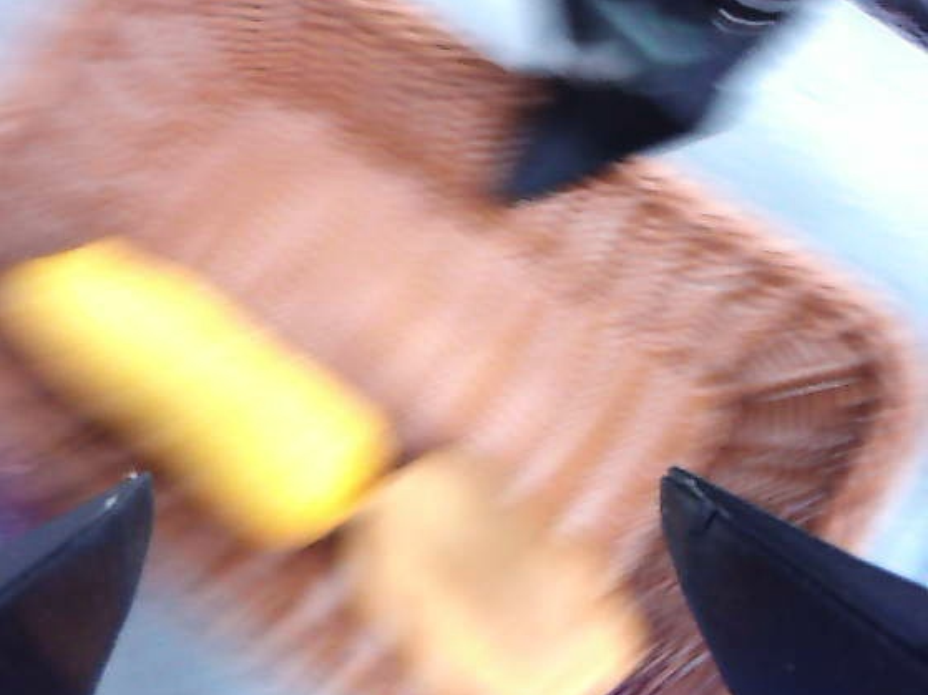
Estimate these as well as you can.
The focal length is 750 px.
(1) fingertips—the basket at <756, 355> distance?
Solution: ~20.4 cm
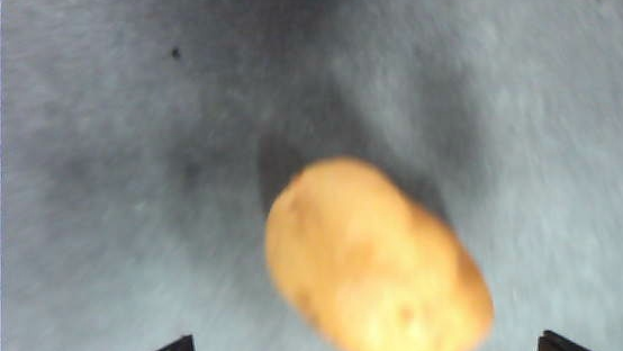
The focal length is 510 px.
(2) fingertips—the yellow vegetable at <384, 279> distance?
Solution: ~4.1 cm
